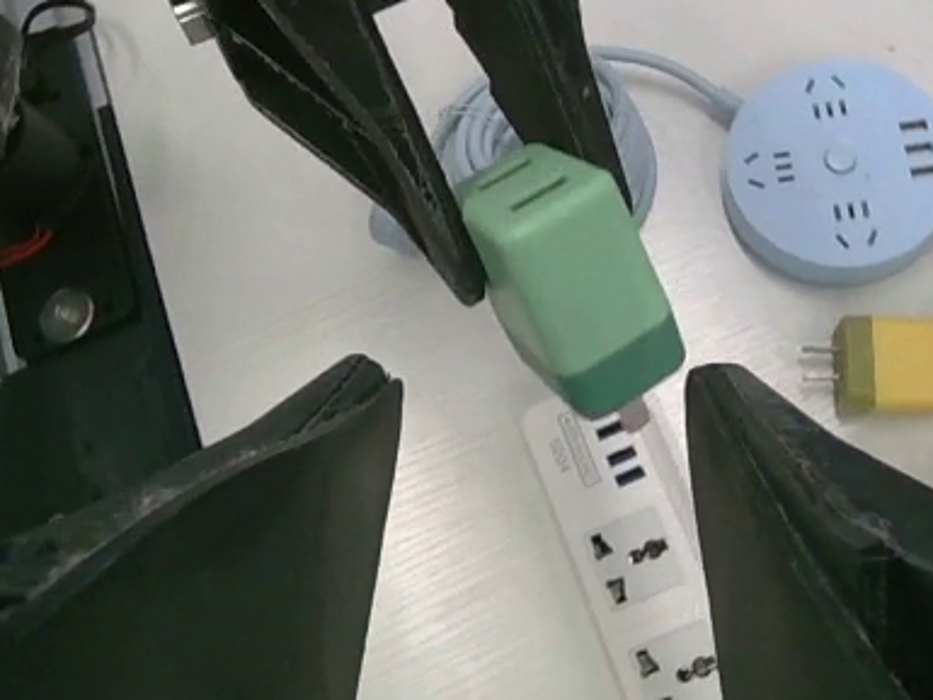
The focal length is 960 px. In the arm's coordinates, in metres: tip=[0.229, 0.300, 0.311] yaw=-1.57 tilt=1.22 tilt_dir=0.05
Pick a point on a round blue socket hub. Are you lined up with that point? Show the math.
Round blue socket hub: at (844, 158)
Going straight down, the gripper lands at: (571, 412)
Error right in the picture: about 0.100 m
Error up in the picture: about 0.161 m
Picture right, in the arm's axes = (cos(yaw), sin(yaw)) = (cos(-1.57), sin(-1.57)) = (0.001, -1.000)
Picture up, in the arm's axes = (-sin(yaw), cos(yaw)) = (1.000, 0.001)
Move = error right * picture right + error up * picture up = 0.100 * (0.001, -1.000) + 0.161 * (1.000, 0.001) = (0.161, -0.100) m
Target = tip + move = (0.229, 0.300) + (0.161, -0.100) = (0.390, 0.200) m
Length of the move = sqrt(0.161^2 + (-0.100)^2) = 0.190 m
Lined up (within 0.02 m)? 0.190 >= 0.02, so no
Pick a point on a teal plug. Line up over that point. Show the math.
Teal plug: at (575, 291)
Going straight down, the gripper lands at: (571, 412)
Error right in the picture: about 0.003 m
Error up in the picture: about 0.019 m
Picture right, in the arm's axes = (cos(yaw), sin(yaw)) = (cos(-1.57), sin(-1.57)) = (0.001, -1.000)
Picture up, in the arm's axes = (-sin(yaw), cos(yaw)) = (1.000, 0.001)
Move = error right * picture right + error up * picture up = 0.003 * (0.001, -1.000) + 0.019 * (1.000, 0.001) = (0.019, -0.003) m
Target = tip + move = (0.229, 0.300) + (0.019, -0.003) = (0.248, 0.297) m
Length of the move = sqrt(0.019^2 + (-0.003)^2) = 0.019 m
Lined up already (within 0.02 m)? 0.019 < 0.02, so yes
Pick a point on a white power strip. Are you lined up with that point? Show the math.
White power strip: at (607, 475)
Going straight down, the gripper lands at: (571, 412)
Error right in the picture: about -0.015 m, after correcting for the viewing angle (in raw pixels, the point is right of the landing spot)
Error up in the picture: about 0.016 m, after correcting for the viewing angle (in raw pixels, the point is below the landing spot)
Picture right, in the arm's axes = (cos(yaw), sin(yaw)) = (cos(-1.57), sin(-1.57)) = (0.001, -1.000)
Picture up, in the arm's axes = (-sin(yaw), cos(yaw)) = (1.000, 0.001)
Move = error right * picture right + error up * picture up = -0.015 * (0.001, -1.000) + 0.016 * (1.000, 0.001) = (0.016, 0.015) m
Target = tip + move = (0.229, 0.300) + (0.016, 0.015) = (0.245, 0.315) m
Length of the move = sqrt(0.016^2 + 0.015^2) = 0.022 m
Lined up (within 0.02 m)? 0.022 >= 0.02, so no
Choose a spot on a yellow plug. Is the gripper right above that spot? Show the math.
Yellow plug: at (888, 359)
Going straight down, the gripper lands at: (571, 412)
Error right in the picture: about 0.109 m
Error up in the picture: about 0.064 m
Picture right, in the arm's axes = (cos(yaw), sin(yaw)) = (cos(-1.57), sin(-1.57)) = (0.001, -1.000)
Picture up, in the arm's axes = (-sin(yaw), cos(yaw)) = (1.000, 0.001)
Move = error right * picture right + error up * picture up = 0.109 * (0.001, -1.000) + 0.064 * (1.000, 0.001) = (0.064, -0.109) m
Target = tip + move = (0.229, 0.300) + (0.064, -0.109) = (0.293, 0.191) m
Length of the move = sqrt(0.064^2 + (-0.109)^2) = 0.126 m
Lined up (within 0.02 m)? 0.126 >= 0.02, so no
